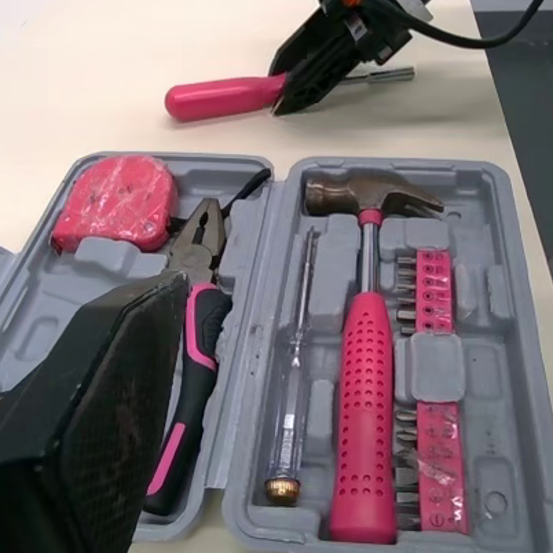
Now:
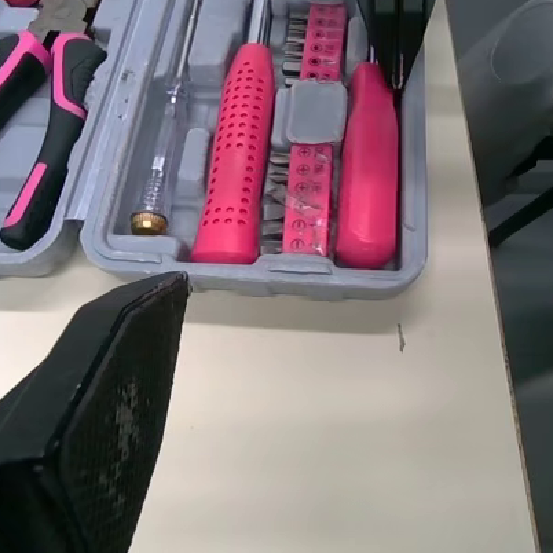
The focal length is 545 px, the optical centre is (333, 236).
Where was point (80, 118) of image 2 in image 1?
[212, 372]
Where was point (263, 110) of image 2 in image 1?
[386, 364]
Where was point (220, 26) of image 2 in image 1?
[336, 274]
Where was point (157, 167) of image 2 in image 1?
[288, 425]
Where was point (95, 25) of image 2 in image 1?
[220, 273]
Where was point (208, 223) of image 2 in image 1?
[345, 493]
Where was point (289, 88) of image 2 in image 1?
[407, 339]
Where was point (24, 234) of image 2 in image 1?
[163, 501]
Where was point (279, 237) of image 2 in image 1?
[416, 510]
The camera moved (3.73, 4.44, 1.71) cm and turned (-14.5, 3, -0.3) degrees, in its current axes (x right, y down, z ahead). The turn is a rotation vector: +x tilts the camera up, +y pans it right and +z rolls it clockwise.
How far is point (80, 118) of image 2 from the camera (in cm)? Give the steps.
Match in image 1: (212, 372)
Lens distortion: small
With the camera's turn undone = (212, 372) rotated by (14.5, -3, 0.3) degrees = (185, 231)
Shift in y = 231 - 118 = 113 px
Pixels from centre = 231 - 236 = -5 px
Depth = (focal length * move down - pixels from centre * move ahead) / shift = (545 * 4.44 - (-5) * 1.71) / 113 = (2419.8 - (-8.55)) / 113 = 2428.35 / 113 = 21.5 cm
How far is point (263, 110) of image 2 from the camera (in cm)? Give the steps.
Match in image 1: (386, 364)
Lens distortion: small
With the camera's turn undone = (386, 364) rotated by (14.5, -3, 0.3) degrees = (356, 224)
Shift in y = 224 - 110 = 114 px
Pixels from centre = 224 - 236 = -12 px
Depth = (focal length * move down - pixels from centre * move ahead) / shift = (545 * 4.44 - (-12) * 1.71) / 114 = (2419.8 - (-20.52)) / 114 = 2440.32 / 114 = 21.4 cm
